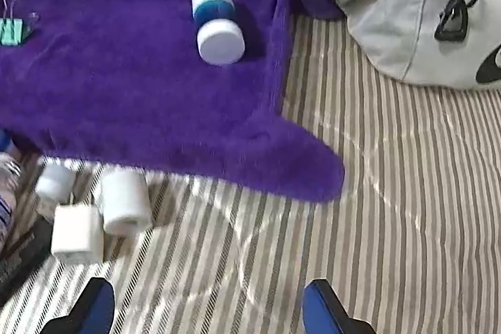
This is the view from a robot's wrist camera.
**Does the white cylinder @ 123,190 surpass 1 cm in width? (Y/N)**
Y

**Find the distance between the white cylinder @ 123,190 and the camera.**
around 0.208 m

